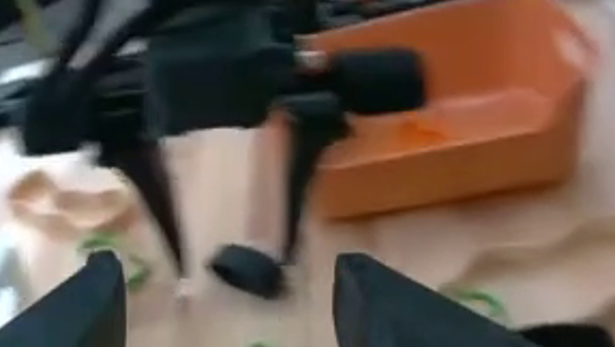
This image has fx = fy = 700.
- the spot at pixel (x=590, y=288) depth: 0.394 metres
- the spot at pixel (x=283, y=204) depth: 0.336 metres
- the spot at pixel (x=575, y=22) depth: 0.465 metres
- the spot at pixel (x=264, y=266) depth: 0.430 metres
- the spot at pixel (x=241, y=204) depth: 0.521 metres
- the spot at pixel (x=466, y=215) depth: 0.459 metres
